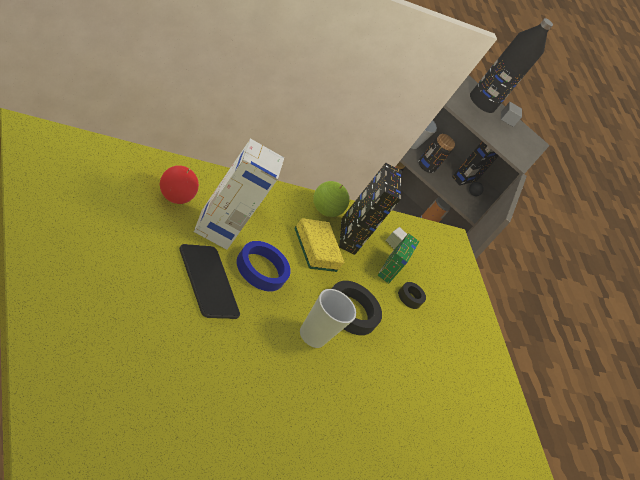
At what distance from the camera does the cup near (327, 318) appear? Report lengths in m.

2.12

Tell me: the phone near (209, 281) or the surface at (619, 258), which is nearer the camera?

phone near (209, 281)

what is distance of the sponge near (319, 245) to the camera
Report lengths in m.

2.33

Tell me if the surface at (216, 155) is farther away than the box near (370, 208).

Yep

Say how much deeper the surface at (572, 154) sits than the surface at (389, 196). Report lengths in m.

2.76

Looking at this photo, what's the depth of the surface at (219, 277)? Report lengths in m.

2.16

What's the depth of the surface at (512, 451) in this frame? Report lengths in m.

2.28

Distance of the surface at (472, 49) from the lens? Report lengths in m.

2.76

